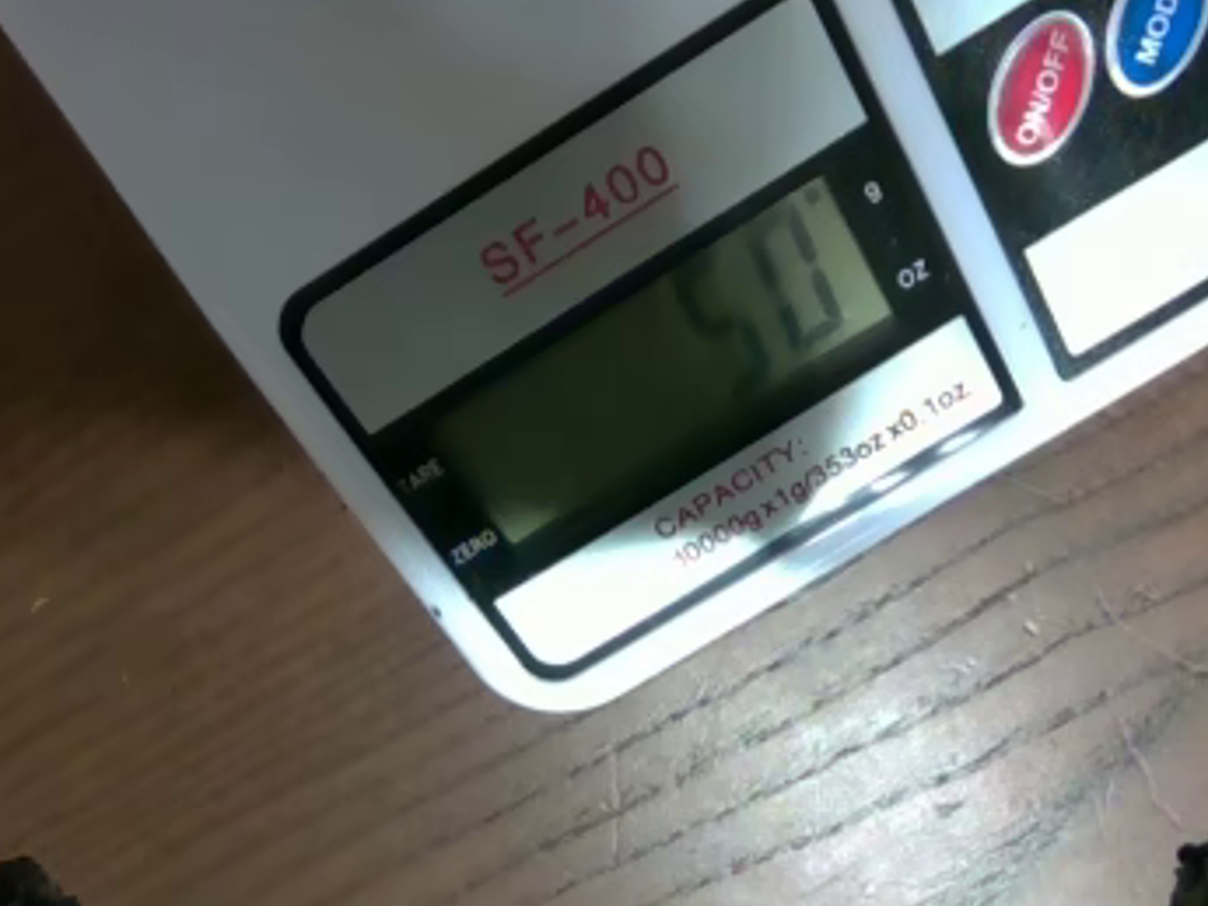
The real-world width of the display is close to 18 mm.
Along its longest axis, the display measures 51 mm.
